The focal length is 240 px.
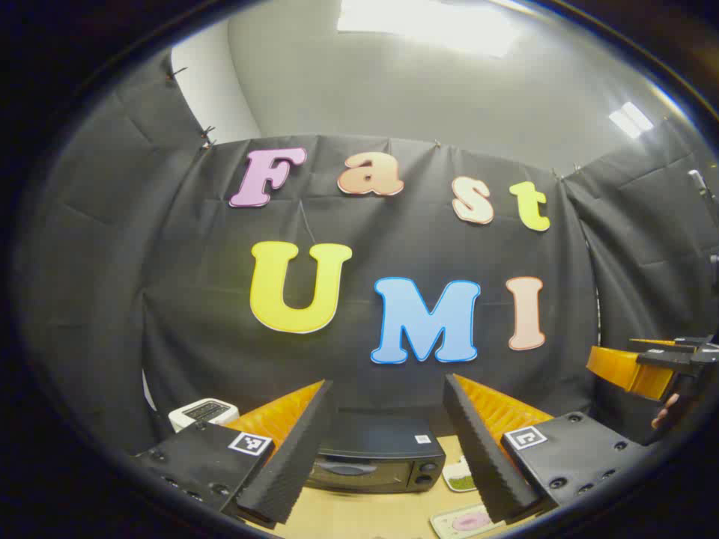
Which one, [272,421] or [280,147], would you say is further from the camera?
[280,147]

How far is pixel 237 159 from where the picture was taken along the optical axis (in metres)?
0.907

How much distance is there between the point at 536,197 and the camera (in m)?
0.872

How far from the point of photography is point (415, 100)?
170.7 cm

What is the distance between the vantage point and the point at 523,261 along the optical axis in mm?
801

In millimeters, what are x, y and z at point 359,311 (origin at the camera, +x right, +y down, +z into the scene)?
(-2, 150, 749)

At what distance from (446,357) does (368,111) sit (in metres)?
2.470

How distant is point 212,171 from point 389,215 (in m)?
0.872

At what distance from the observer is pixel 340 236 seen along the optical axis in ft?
2.682

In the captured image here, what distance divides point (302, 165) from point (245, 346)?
0.818m

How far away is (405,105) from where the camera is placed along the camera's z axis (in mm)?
1776

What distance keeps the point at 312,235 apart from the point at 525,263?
83.7cm

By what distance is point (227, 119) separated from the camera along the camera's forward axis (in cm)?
160.6

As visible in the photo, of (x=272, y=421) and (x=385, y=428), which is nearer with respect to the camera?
(x=272, y=421)

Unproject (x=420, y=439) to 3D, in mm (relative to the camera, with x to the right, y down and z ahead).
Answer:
(130, 448, 410)

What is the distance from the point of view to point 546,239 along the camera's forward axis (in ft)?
2.715

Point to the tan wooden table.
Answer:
(366, 516)

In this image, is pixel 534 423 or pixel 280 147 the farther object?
pixel 280 147
